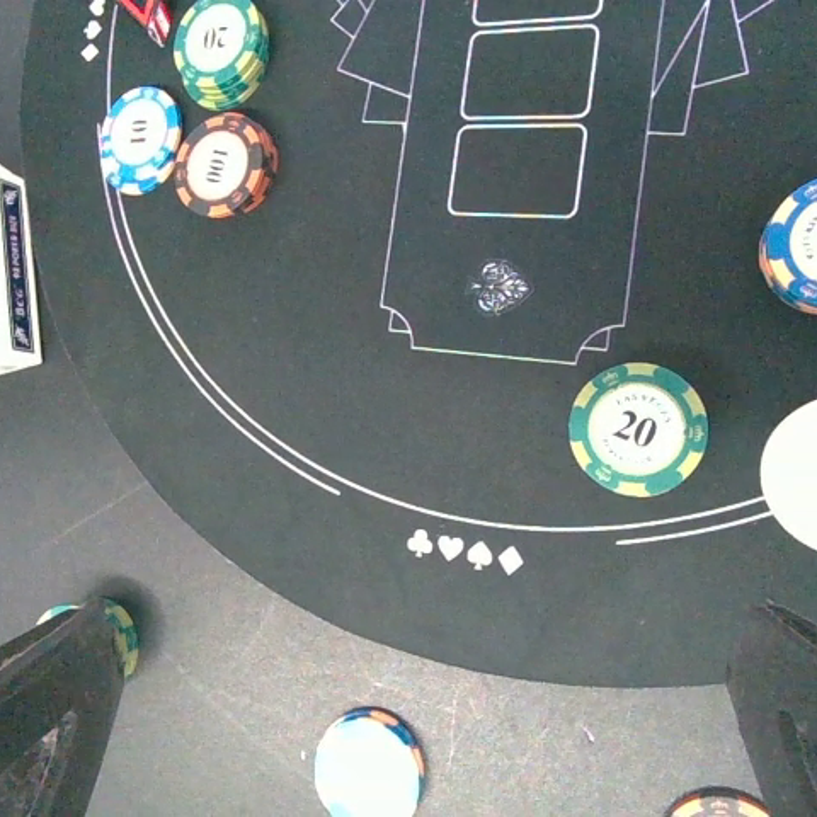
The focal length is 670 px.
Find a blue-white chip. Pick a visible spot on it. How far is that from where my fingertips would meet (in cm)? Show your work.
Where the fingertips would meet: at (424, 642), depth ≈ 9.6 cm
Blue-white chip: at (142, 126), depth ≈ 28.0 cm
Ahead = object depth - fingertip depth = 28.0 - 9.6 = 18.4 cm
Right of the fingertips ≈ -11.4 cm
Down from the fingertips ≈ -15.4 cm
Total distance = √(ahead² + right² + down²) = √(18.4² + (-11.4)² + (-15.4)²) = 26.6 cm
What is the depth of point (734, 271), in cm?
20.9
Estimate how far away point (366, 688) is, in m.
0.242
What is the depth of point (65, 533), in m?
0.291
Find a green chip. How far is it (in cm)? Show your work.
Pixel: (637, 416)
Opposite edges: (569, 429), (707, 429)
Size in the image = 707 - 569 = 138 px
True size ≈ 4.0 cm
Distance from the camera = focal length × true size / size in the image = 670 × 4.0 / 138 = 19.4 cm
